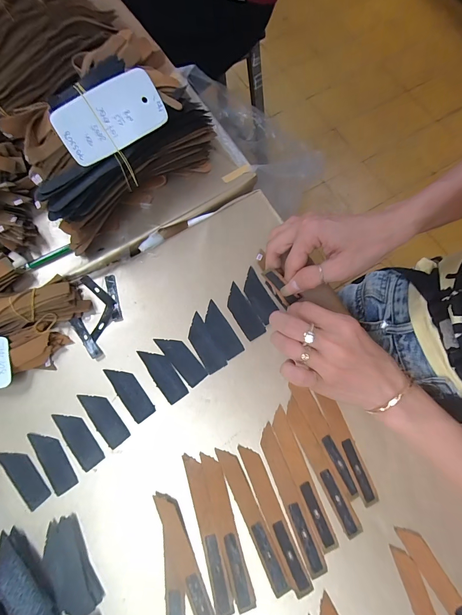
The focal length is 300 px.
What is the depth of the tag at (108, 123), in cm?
29.4
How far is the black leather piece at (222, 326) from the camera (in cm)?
32.4
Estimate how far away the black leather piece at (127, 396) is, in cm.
30.8
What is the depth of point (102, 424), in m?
0.300
